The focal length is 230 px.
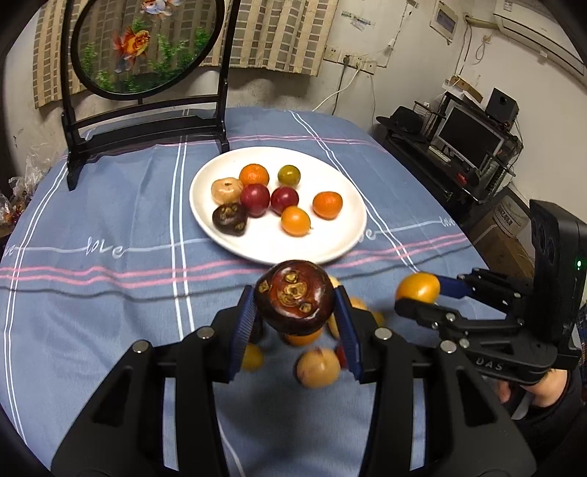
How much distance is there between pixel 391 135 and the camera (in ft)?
3.808

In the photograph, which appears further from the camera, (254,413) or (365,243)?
(365,243)

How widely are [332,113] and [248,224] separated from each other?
43.18 inches

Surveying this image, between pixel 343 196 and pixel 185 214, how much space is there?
24.5 centimetres

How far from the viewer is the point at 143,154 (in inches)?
14.20

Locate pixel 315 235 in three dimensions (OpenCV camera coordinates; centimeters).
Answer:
(3.0, 0.3, 30.7)

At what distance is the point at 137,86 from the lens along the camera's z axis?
0.276 meters

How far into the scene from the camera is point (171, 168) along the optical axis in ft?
1.151

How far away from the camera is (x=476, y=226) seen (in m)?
0.674

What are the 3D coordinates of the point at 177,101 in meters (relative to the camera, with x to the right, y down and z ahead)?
(-0.225, -0.255, 0.342)

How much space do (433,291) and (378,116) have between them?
139.3 centimetres

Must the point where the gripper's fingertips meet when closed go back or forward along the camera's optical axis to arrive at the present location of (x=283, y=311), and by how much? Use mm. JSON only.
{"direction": "back", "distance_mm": 26}

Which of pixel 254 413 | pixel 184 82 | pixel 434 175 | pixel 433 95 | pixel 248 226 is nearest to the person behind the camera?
pixel 254 413

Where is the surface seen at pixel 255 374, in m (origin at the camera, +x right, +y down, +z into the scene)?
(-0.035, 0.132, 0.178)

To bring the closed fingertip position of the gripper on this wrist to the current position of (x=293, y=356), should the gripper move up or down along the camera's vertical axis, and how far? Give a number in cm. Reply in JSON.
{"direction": "down", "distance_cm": 8.7}

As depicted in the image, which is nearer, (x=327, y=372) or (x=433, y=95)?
(x=327, y=372)

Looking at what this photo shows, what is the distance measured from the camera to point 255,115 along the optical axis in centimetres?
54.8

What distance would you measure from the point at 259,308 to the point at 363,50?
1341 mm

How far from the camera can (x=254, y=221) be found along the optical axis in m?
0.302

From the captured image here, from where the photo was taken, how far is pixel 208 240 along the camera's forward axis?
26.7 cm

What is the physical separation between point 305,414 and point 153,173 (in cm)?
40.8

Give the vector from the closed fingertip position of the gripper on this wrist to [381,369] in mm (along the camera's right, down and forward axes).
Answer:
(29, 10, -70)

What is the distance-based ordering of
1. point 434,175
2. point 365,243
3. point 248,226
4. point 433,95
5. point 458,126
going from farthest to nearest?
point 433,95
point 458,126
point 434,175
point 365,243
point 248,226

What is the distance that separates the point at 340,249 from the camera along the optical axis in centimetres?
26.2

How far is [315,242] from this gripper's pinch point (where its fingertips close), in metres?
0.173

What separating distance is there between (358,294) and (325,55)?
115.2cm

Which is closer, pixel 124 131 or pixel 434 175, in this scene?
pixel 124 131
